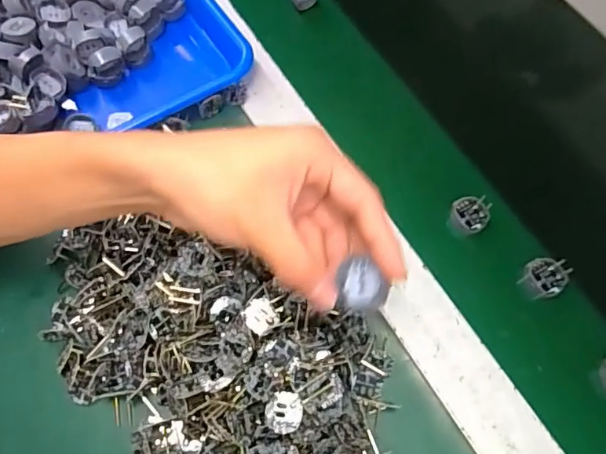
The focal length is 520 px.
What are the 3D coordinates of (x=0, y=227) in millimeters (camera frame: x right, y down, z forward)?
(-184, 0, 308)

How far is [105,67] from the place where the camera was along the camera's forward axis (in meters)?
0.44

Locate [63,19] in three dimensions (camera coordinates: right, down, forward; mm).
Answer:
(-219, -190, 457)

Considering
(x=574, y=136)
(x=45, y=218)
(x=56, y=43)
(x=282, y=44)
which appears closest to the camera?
(x=45, y=218)

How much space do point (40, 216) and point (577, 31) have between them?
3.098ft

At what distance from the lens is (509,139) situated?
3.532 ft

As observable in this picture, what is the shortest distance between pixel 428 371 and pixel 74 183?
0.27m

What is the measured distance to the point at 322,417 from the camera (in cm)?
34.8

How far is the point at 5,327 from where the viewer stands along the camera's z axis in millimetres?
379

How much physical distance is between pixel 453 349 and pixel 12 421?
0.31m

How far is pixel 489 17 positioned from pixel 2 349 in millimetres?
980

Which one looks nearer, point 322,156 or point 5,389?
point 322,156

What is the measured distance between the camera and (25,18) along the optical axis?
16.81 inches

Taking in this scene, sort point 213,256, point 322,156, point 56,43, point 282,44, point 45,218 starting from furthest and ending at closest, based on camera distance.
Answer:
1. point 282,44
2. point 56,43
3. point 213,256
4. point 45,218
5. point 322,156

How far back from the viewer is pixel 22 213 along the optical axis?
300mm

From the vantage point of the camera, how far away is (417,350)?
387mm

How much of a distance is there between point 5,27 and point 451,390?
453 mm

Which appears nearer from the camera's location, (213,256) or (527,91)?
(213,256)

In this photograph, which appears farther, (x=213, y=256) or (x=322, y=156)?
(x=213, y=256)

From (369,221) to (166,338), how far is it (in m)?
0.16

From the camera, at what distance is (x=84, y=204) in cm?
29.2

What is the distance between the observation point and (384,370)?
0.38m

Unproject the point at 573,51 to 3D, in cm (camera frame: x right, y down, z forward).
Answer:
(47.6, -31.3, 94.2)
